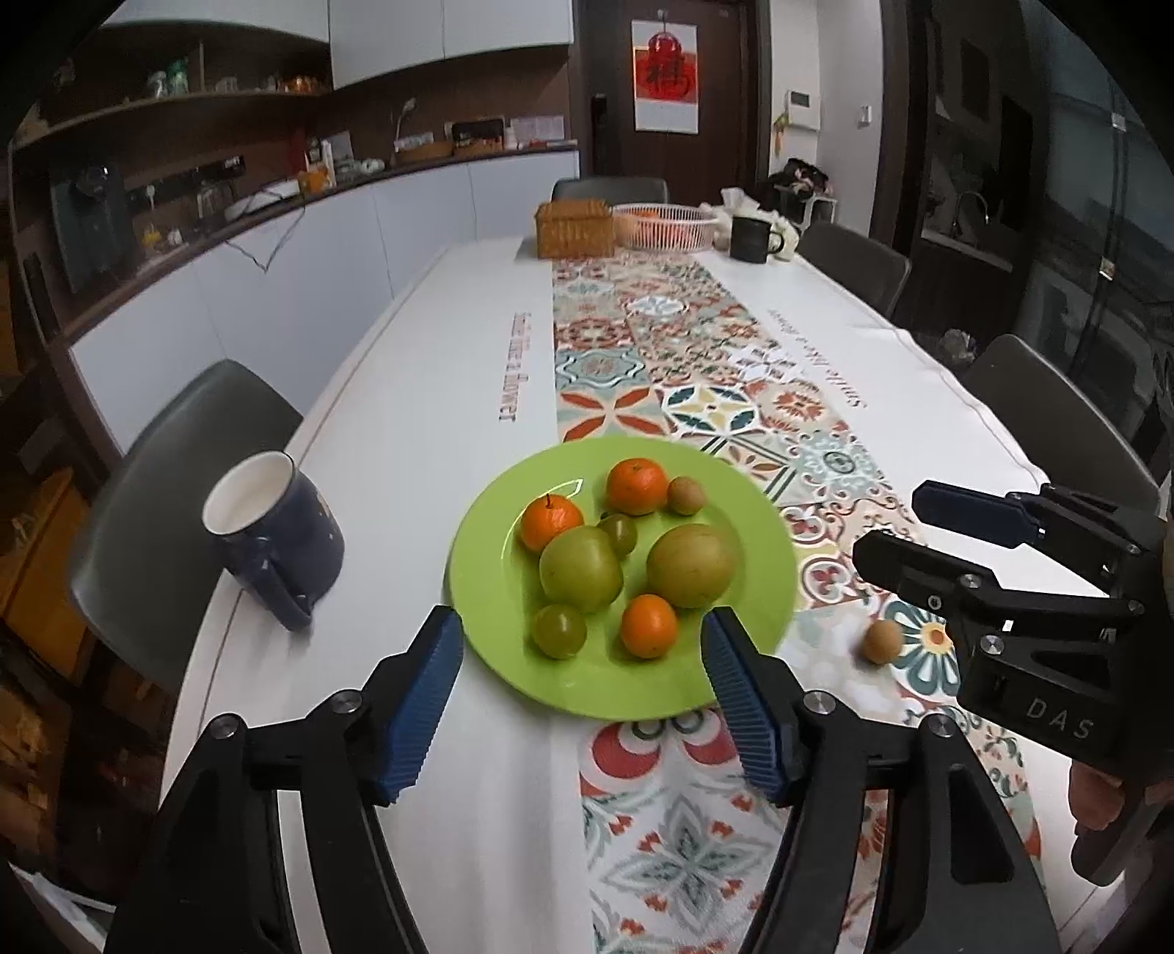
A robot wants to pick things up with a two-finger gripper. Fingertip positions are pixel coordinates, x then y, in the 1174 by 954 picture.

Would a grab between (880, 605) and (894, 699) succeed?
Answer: Yes

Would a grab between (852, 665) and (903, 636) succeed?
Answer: Yes

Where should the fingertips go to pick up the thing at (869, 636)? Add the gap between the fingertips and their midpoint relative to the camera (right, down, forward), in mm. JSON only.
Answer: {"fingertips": [[853, 621], [900, 674]], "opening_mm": 49, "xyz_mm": [184, 93, 227]}

